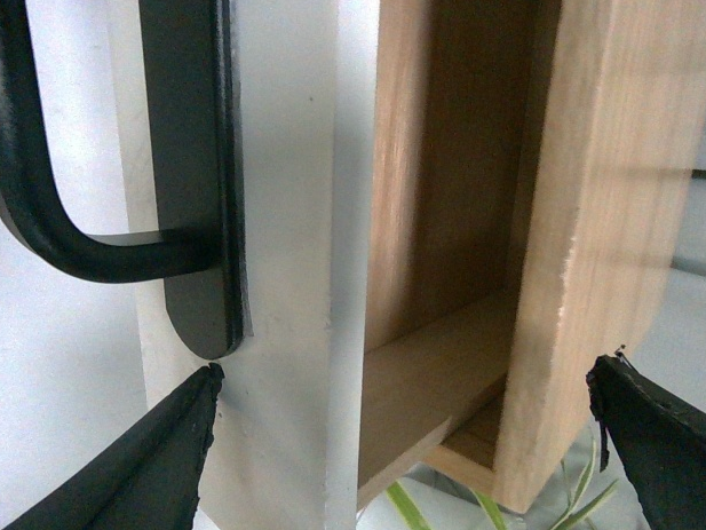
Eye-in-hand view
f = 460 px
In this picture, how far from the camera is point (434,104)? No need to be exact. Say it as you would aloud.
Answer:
Twenty-one centimetres
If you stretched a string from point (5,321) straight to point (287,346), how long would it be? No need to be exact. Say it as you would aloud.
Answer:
Nineteen centimetres
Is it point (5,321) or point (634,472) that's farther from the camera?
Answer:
Point (5,321)
